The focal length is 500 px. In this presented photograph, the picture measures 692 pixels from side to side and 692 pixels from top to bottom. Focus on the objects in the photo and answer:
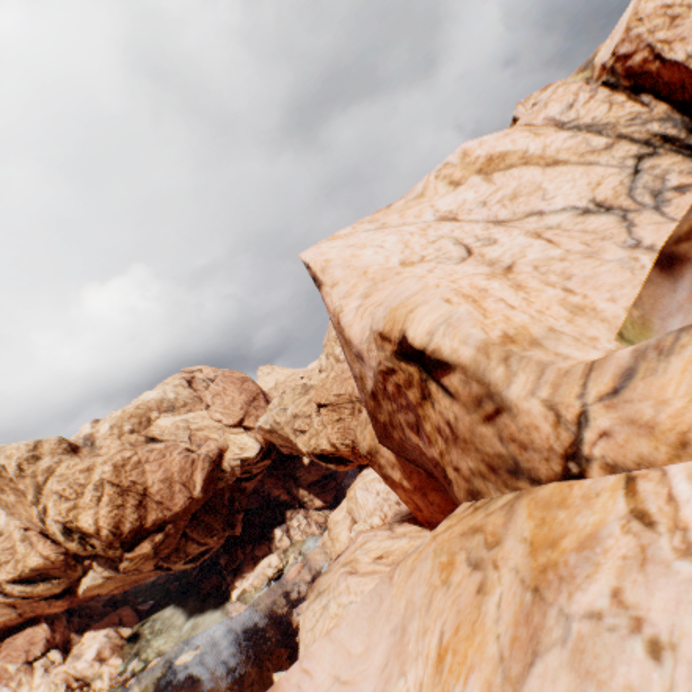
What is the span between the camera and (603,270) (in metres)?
12.0

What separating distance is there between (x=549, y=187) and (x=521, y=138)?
288 cm

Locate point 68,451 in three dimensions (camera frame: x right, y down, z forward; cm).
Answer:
(-4326, 1674, 8141)

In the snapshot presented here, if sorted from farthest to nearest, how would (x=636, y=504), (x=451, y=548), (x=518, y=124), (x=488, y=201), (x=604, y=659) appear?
(x=518, y=124) > (x=488, y=201) > (x=451, y=548) > (x=636, y=504) > (x=604, y=659)

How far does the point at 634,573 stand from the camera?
486 cm

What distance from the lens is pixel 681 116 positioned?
16.1m

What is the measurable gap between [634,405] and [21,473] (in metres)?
88.3

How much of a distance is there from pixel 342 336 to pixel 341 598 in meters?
14.7

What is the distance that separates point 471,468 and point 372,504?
2365 inches

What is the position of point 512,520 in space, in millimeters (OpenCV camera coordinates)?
(2582, 2683, 7408)

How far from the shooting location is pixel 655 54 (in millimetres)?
16254

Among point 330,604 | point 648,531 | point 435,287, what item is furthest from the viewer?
point 330,604

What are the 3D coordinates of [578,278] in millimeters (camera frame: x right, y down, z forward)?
(5569, -1593, 11700)

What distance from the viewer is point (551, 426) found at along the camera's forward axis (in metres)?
7.21

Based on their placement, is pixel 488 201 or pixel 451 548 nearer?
pixel 451 548

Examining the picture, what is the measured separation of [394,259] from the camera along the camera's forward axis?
1402 cm

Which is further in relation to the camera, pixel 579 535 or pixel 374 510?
pixel 374 510

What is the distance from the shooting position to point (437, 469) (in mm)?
11640

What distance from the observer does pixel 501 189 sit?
17041 millimetres

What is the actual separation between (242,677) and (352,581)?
4948 cm

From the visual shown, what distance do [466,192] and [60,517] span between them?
75.0 m

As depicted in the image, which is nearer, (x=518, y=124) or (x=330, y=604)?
(x=518, y=124)

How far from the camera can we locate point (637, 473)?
6.25 metres
